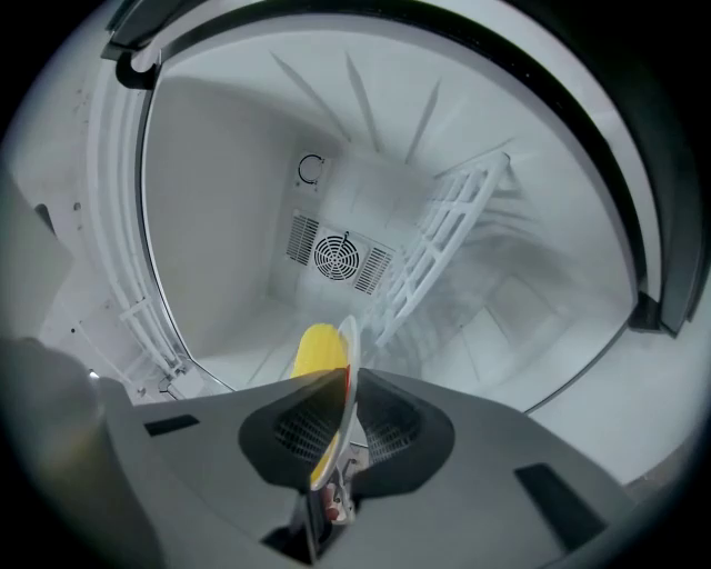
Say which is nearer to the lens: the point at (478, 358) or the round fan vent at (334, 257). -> the point at (478, 358)
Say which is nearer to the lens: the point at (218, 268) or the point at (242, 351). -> the point at (218, 268)
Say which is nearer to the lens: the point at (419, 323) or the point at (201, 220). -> the point at (201, 220)
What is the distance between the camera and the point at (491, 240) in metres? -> 0.218 m
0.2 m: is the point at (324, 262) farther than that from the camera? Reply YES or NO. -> YES
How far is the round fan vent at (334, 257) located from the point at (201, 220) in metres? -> 0.202 m
